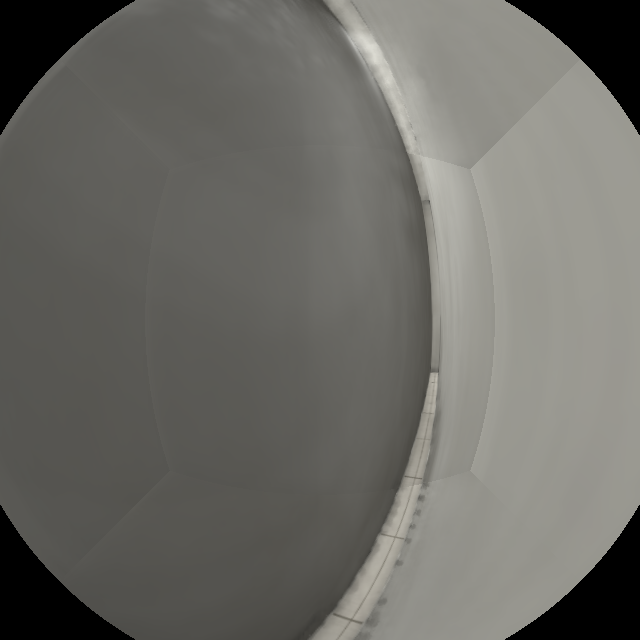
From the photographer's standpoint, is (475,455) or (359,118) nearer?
(475,455)

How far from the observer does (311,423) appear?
18.6 centimetres

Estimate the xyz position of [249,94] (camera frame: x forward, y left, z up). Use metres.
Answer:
(0.104, 0.056, 0.179)

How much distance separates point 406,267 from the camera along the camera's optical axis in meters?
0.680

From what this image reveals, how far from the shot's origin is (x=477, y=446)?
83 mm

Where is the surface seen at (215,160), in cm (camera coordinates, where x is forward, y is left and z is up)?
(9.6, 6.1, 9.3)

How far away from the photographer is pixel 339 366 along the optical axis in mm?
234

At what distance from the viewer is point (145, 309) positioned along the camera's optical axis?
74 mm

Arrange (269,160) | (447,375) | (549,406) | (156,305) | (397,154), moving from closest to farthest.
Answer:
1. (549,406)
2. (156,305)
3. (269,160)
4. (447,375)
5. (397,154)

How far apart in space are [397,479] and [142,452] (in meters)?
1.112

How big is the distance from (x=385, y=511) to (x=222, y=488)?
3.187 feet

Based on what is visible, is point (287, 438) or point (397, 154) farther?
point (397, 154)

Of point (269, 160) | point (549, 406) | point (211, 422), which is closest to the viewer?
point (549, 406)

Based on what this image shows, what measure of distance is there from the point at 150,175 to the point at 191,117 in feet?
0.165

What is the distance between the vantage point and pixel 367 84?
1.751 ft

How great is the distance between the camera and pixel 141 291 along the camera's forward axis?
0.236 ft

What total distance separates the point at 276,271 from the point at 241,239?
0.117ft

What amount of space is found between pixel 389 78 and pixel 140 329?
1915 mm

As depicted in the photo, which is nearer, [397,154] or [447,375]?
[447,375]

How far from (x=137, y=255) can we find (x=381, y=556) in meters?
1.132

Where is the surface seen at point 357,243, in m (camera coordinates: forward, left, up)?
(0.284, -0.050, 0.103)

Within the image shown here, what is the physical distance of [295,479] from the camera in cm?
16.2

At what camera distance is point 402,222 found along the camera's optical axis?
679 millimetres
